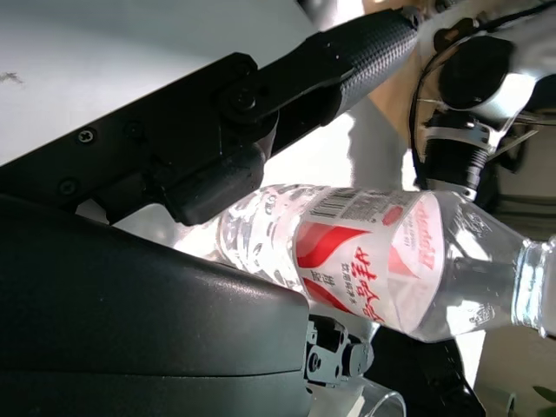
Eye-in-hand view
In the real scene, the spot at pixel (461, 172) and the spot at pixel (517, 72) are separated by 3.1 inches, point to point.
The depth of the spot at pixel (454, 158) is 10.8 inches.
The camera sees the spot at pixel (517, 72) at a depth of 9.6 inches.
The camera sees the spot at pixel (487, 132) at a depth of 10.6 inches.
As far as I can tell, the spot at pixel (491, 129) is 10.6 inches from the camera.
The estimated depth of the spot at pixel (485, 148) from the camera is 10.6 inches.
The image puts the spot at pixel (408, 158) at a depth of 12.3 inches.
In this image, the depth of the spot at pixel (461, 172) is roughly 10.8 inches.
